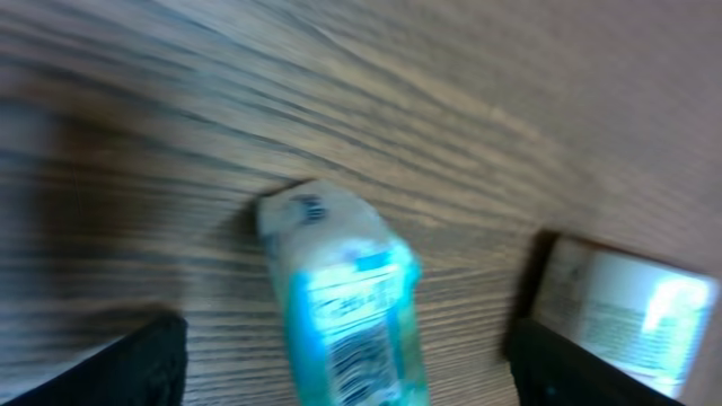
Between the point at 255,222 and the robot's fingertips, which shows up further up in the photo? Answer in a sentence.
The point at 255,222 is further up in the photo.
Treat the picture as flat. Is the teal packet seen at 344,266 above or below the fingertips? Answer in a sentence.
The teal packet seen at 344,266 appears above the fingertips in the picture.
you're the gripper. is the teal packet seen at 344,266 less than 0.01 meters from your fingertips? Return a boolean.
False
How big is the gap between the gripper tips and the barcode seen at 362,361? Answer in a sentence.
The straight-line distance between the gripper tips and the barcode seen at 362,361 is 0.018 meters.
